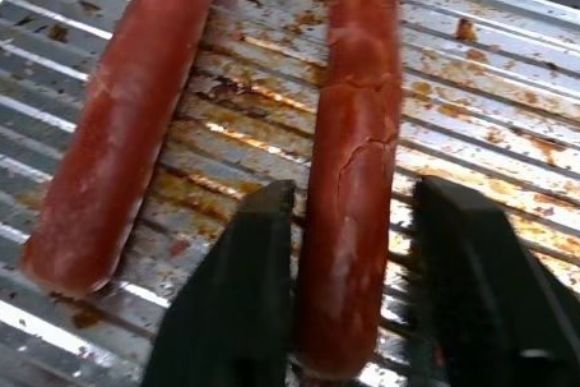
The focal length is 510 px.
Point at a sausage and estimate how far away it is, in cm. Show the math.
Position in the image: (348, 166)
Edges: (309, 170), (392, 180)
Apparent size = sqrt((392 - 309)^2 + (180 - 170)^2) = 84 px
Actual size ≈ 1.5 cm
Distance = focal length * actual size / apparent size = 510 * 1.5 / 84 = 9.1 cm
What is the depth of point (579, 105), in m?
0.116
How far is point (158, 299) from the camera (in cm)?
9.8
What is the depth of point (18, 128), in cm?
11.2
